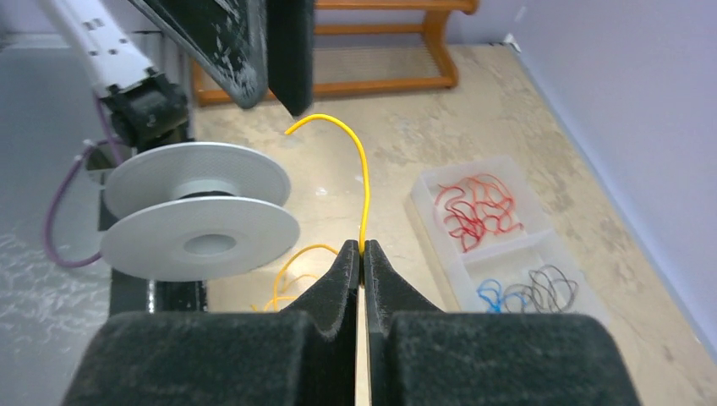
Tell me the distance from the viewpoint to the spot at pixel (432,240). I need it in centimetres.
56.2 cm
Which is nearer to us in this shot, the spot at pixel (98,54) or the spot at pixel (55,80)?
The spot at pixel (98,54)
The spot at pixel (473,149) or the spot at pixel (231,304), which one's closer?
The spot at pixel (231,304)
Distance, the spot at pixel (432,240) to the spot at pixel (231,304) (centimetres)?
30.0 cm
